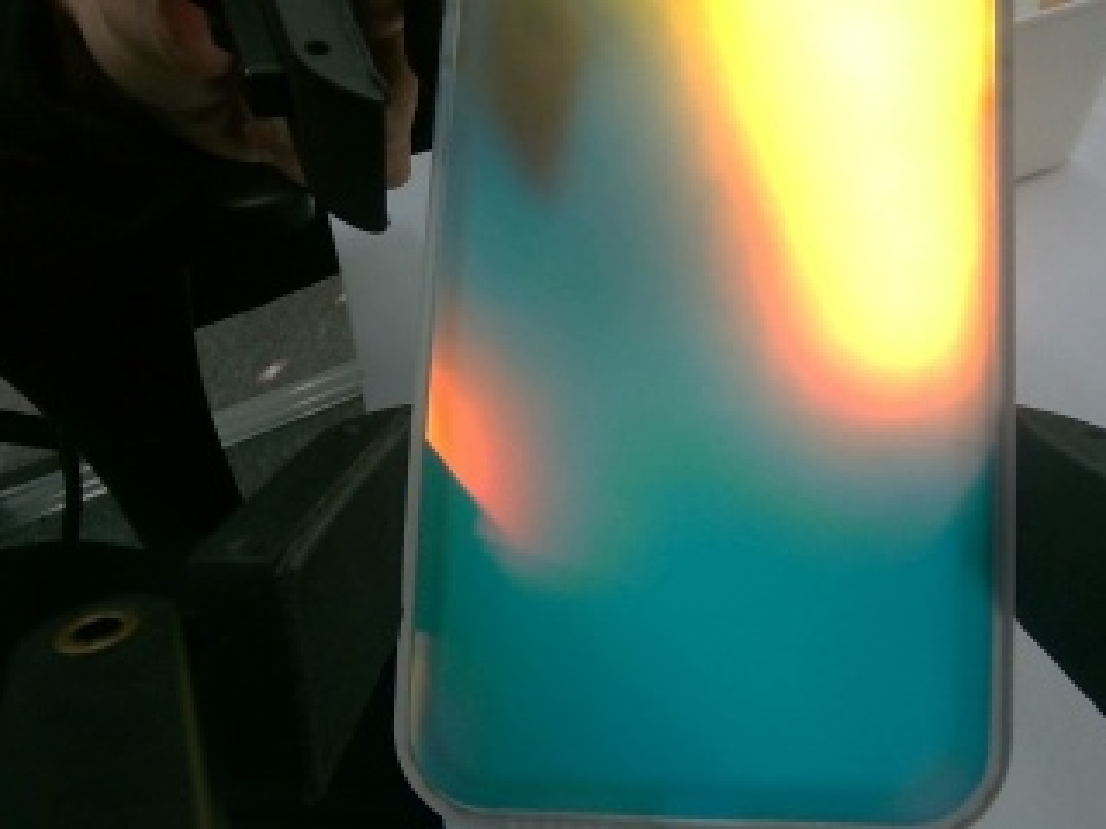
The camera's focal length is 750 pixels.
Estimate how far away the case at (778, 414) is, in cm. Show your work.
True size ≈ 6.5 cm
Edges: (416, 414), (1010, 414)
Size in the image = 1010 - 416 = 594 px
Depth = focal length × true size / size in the image = 750 × 6.5 / 594 = 8.2 cm
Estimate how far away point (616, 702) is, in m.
0.080
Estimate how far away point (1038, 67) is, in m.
0.344
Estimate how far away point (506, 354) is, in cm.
8.2
